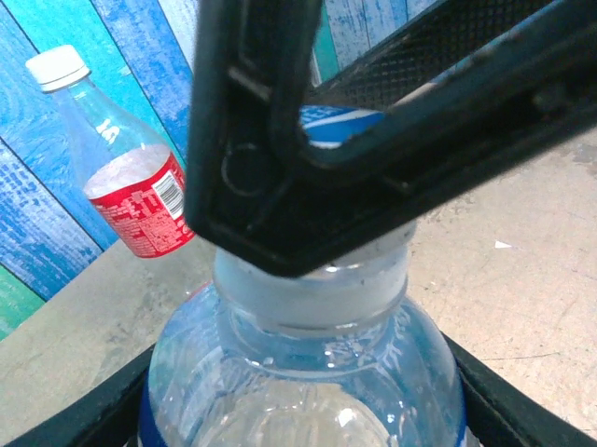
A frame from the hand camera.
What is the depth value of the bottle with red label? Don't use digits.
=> twenty-five centimetres
